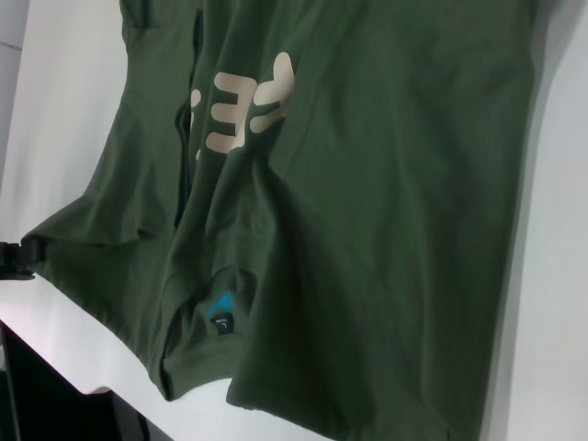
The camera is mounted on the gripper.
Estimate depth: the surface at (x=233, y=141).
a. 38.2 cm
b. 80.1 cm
a
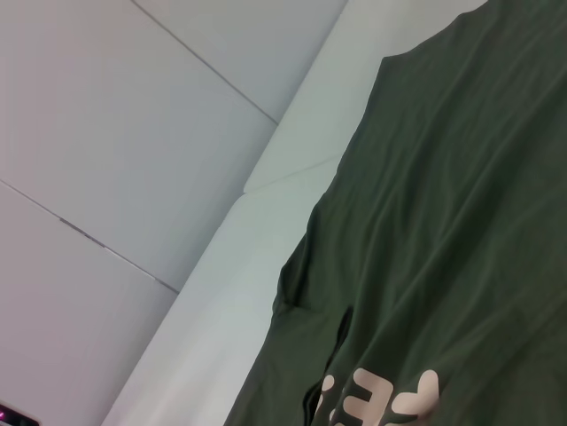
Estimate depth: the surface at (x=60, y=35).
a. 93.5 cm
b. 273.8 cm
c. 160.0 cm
a
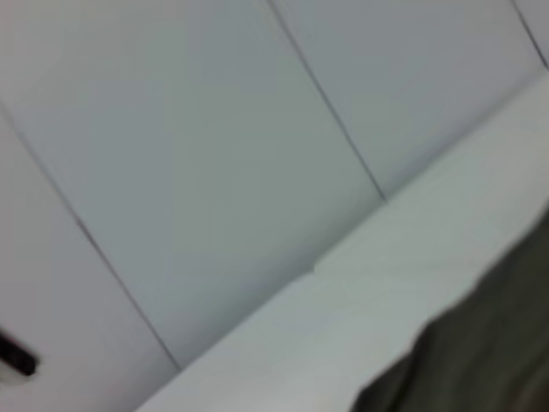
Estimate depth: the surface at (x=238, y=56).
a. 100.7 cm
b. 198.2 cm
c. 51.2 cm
a
